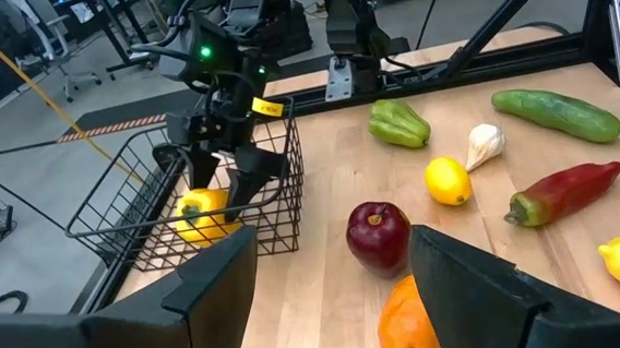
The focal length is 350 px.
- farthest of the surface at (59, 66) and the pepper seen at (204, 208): The surface at (59, 66).
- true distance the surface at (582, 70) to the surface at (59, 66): 573.7 centimetres.
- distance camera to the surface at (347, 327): 36.1 centimetres.
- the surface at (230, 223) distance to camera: 46.5 centimetres.
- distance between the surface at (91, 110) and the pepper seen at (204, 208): 412.8 centimetres.
